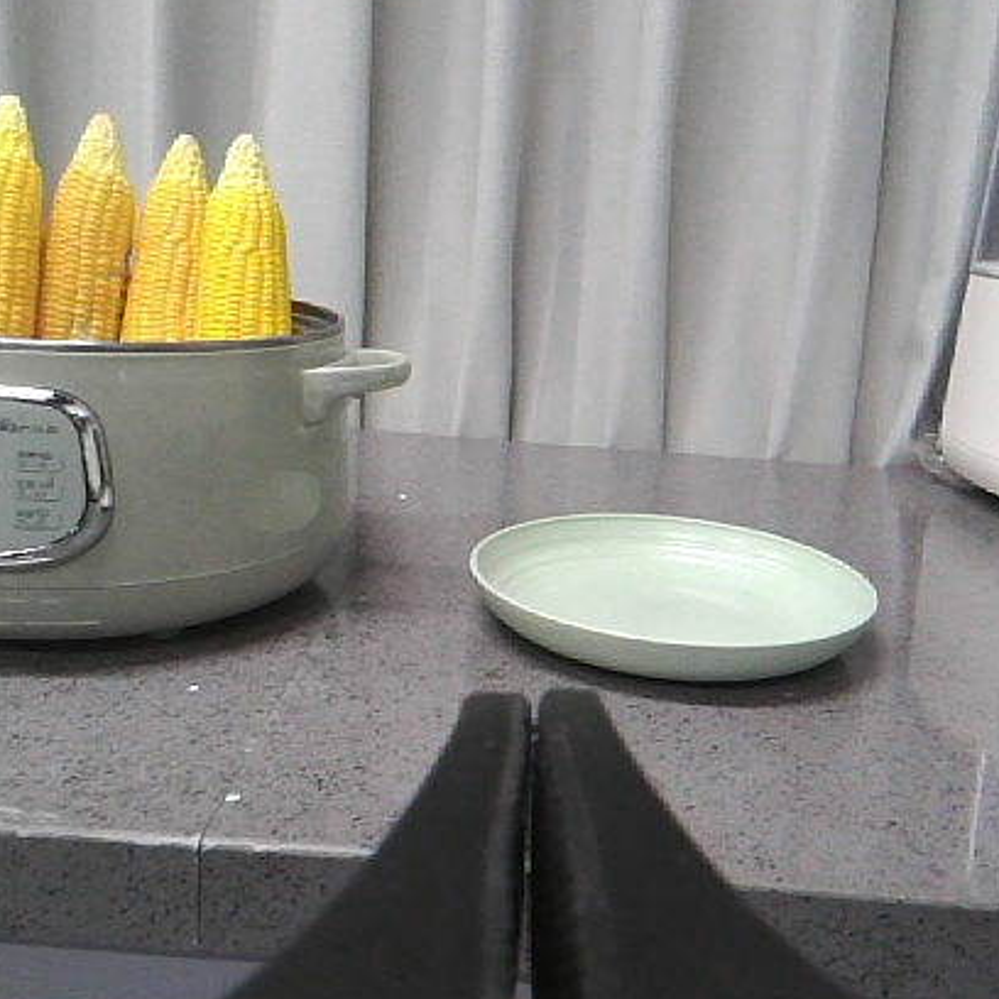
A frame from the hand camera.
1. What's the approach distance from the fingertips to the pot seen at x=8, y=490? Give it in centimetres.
~34.1 centimetres.
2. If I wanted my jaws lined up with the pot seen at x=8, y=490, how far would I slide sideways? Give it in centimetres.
Left: 20.0 centimetres.
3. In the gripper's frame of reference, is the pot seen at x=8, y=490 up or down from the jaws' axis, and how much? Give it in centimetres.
Down: 10.4 centimetres.
